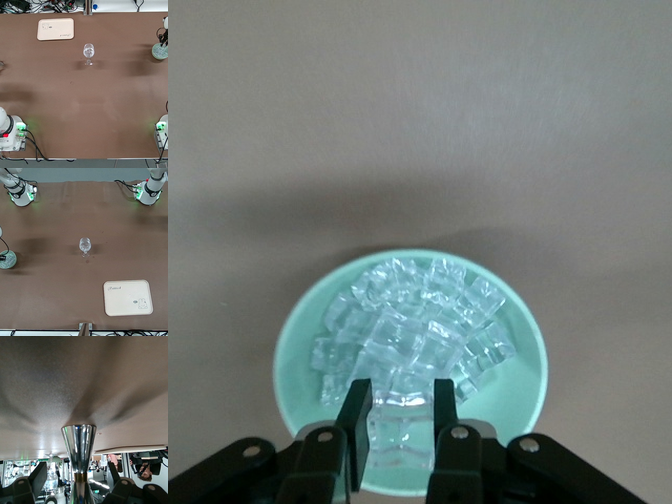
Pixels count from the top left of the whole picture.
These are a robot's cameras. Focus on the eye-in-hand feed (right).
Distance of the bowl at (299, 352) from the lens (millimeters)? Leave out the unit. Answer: 212
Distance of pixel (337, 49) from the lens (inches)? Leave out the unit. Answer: 8.5
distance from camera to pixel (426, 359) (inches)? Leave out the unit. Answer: 8.5
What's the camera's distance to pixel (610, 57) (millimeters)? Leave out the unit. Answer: 216
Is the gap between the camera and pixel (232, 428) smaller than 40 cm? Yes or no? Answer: Yes
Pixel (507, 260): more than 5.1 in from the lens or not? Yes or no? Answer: Yes
